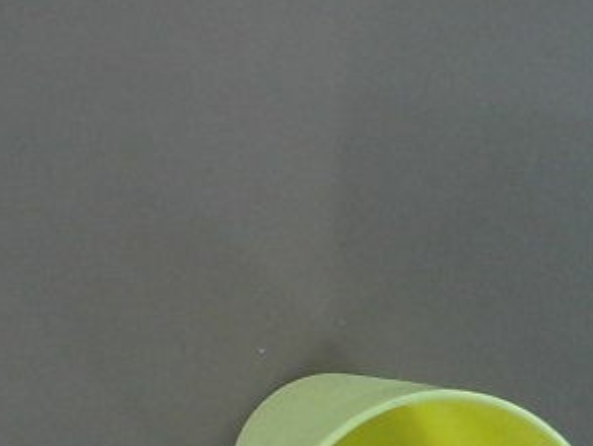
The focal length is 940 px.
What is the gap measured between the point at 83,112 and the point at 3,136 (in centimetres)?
2.2

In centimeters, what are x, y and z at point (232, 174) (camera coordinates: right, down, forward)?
(-1.8, -1.3, 26.0)

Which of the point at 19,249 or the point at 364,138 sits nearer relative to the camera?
the point at 19,249

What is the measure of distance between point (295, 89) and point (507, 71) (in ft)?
0.211

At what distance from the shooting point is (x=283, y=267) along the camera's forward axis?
264 mm

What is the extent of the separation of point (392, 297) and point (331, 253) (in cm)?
2.2

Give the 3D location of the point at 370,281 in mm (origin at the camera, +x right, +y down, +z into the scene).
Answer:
(21, 16, 270)

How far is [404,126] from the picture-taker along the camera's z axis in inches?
10.71

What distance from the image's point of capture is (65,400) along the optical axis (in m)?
0.250

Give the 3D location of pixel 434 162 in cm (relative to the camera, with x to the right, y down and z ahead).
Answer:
(4.0, -1.8, 27.4)

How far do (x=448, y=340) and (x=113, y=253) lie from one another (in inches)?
3.90

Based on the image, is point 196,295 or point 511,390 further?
point 511,390

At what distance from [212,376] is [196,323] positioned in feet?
0.049

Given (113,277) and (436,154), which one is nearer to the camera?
(113,277)

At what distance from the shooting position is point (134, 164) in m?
0.253

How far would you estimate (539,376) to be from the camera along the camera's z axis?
28.3cm

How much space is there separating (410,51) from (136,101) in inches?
3.19

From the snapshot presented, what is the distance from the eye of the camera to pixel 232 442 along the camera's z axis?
26.1cm

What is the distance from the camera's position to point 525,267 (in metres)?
0.282

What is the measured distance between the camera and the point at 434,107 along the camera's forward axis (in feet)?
0.899

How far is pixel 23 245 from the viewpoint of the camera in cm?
24.6
